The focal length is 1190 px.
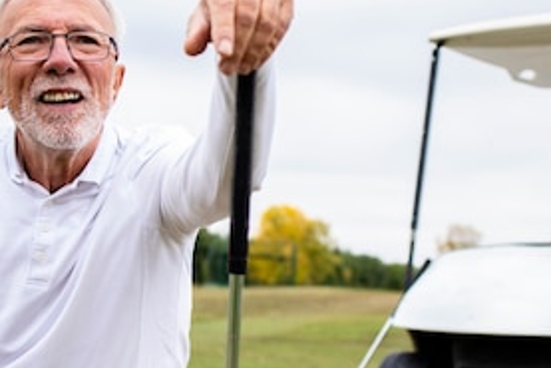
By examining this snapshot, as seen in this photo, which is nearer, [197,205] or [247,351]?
[197,205]

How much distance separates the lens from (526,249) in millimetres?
5895

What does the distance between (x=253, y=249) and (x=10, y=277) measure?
30803 millimetres

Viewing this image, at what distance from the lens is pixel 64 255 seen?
2.29 metres

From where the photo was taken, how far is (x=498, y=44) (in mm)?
6474

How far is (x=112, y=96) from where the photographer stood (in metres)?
2.45

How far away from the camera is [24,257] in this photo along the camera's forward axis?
2324 millimetres

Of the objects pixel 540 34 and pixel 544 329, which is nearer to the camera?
pixel 544 329

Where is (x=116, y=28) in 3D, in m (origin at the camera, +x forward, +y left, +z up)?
(2.50, 0.33, 0.32)

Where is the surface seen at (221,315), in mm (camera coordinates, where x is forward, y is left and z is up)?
(18636, 841, -2058)

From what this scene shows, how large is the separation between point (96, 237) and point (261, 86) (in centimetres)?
54

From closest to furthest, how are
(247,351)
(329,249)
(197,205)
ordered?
1. (197,205)
2. (247,351)
3. (329,249)

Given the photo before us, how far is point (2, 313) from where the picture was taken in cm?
231

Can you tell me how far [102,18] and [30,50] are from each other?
0.54 feet

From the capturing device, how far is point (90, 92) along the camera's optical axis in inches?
92.8

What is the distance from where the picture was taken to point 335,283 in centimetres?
3830

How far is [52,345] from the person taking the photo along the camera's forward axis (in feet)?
7.39

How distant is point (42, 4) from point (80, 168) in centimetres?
33

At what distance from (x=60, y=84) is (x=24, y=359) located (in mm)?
535

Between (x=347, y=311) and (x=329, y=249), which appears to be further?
(x=329, y=249)

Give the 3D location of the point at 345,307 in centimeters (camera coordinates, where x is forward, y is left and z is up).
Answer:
(2350, -138, -244)

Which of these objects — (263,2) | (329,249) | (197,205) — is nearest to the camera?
(263,2)

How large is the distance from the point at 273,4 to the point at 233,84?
7.1 inches
